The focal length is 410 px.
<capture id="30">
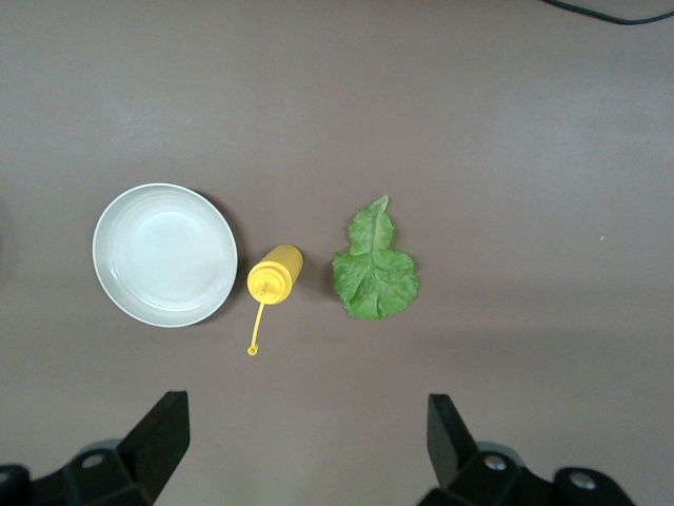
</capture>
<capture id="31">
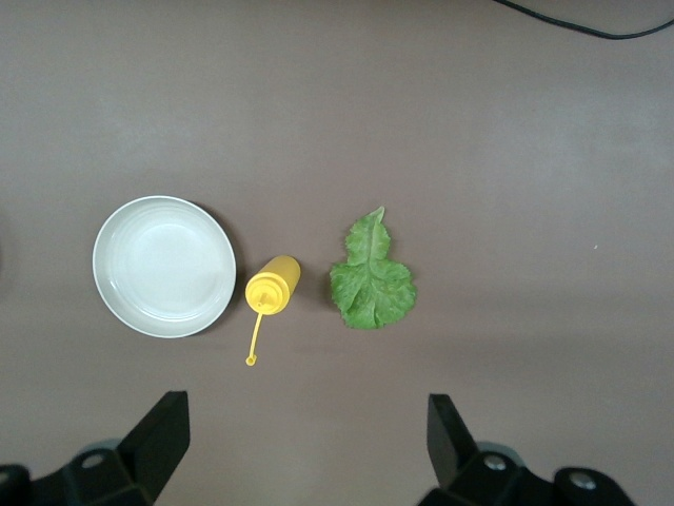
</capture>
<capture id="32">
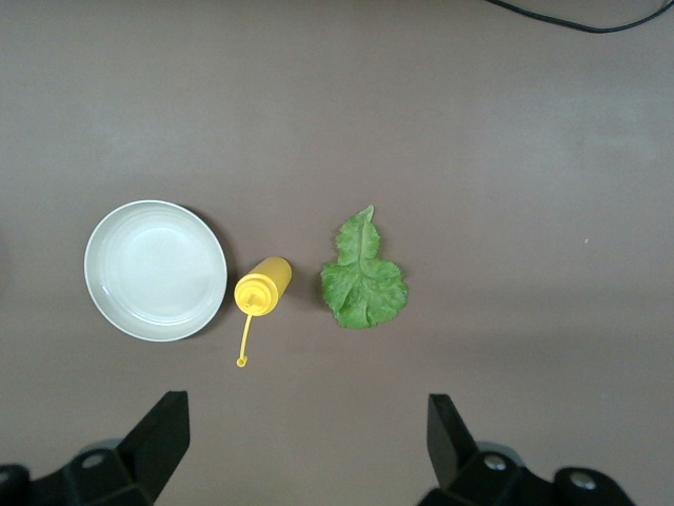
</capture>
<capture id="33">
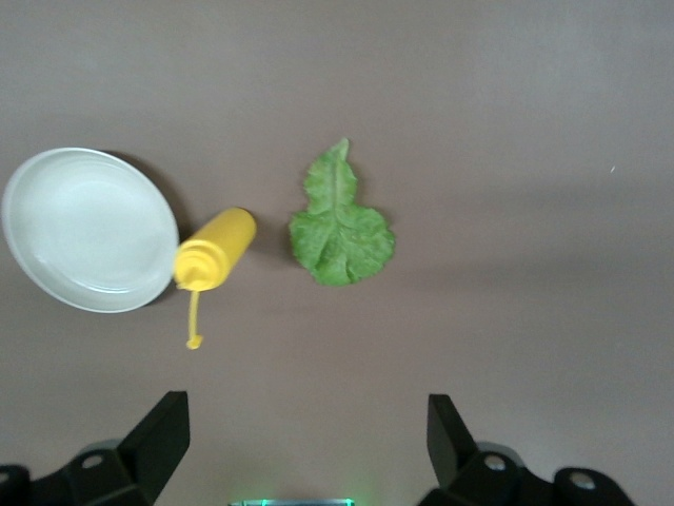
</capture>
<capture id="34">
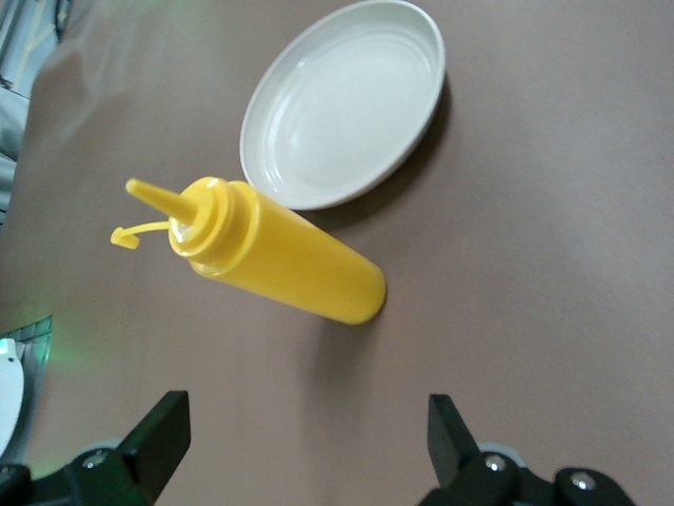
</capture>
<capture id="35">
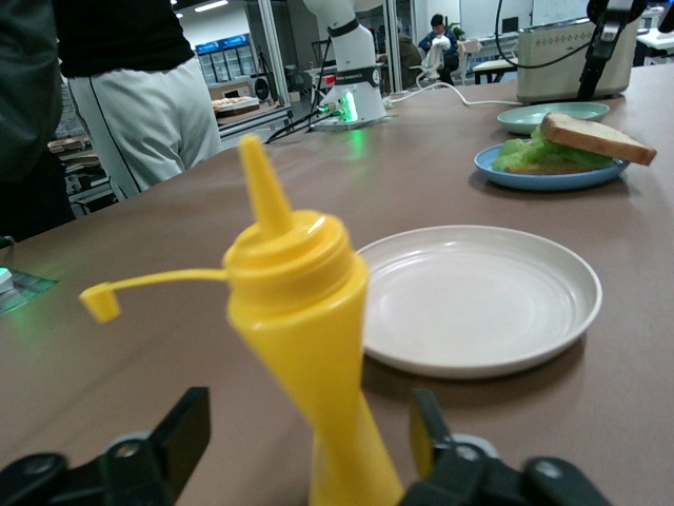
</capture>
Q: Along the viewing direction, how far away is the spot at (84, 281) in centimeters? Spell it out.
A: forty-nine centimetres
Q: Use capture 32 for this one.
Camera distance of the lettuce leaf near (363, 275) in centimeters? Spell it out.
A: fifty-six centimetres
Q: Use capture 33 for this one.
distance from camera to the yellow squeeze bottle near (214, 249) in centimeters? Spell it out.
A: thirty-five centimetres
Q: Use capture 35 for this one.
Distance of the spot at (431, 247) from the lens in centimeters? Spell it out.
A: forty centimetres
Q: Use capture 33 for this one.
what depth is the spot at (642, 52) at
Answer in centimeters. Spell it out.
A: forty-two centimetres
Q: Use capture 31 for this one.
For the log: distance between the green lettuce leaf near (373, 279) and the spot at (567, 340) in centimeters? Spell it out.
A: thirty centimetres
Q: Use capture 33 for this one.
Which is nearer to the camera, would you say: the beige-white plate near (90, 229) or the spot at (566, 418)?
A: the beige-white plate near (90, 229)
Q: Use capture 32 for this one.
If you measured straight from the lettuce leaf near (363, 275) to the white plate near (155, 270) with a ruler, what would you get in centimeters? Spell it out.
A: thirty centimetres
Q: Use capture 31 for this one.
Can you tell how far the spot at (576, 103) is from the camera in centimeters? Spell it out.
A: fifty-four centimetres
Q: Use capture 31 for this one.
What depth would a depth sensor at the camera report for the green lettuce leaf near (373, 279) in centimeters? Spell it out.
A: fifty-six centimetres
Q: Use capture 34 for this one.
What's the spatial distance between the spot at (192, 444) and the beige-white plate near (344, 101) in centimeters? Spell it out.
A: thirty-two centimetres
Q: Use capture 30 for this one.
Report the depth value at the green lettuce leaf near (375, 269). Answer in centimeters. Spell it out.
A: fifty-five centimetres
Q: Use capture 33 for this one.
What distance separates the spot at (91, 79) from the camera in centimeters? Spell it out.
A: forty-four centimetres
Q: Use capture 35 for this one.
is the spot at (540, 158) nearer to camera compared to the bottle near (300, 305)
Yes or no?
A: no
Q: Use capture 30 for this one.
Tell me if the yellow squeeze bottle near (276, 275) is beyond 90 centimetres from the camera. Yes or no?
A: no
